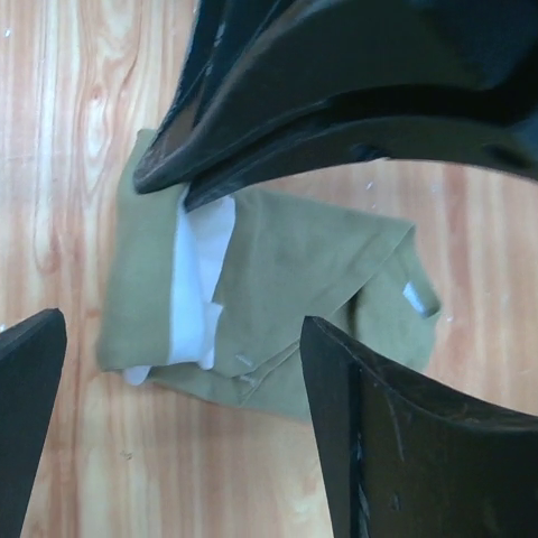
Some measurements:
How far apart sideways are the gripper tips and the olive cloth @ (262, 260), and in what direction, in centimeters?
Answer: Right 3.4 cm.
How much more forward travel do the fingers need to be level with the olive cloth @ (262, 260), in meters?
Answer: Approximately 0.059 m.
